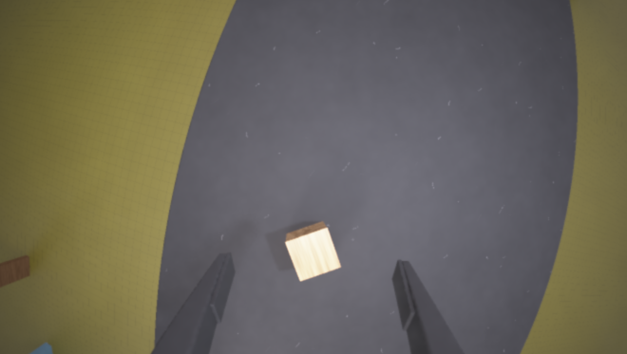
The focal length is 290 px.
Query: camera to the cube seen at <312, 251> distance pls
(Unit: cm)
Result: 26.3cm
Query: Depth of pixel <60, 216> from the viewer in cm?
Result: 112.3cm
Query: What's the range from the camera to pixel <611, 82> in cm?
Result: 135.3cm
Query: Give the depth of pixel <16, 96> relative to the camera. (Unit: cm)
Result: 108.7cm
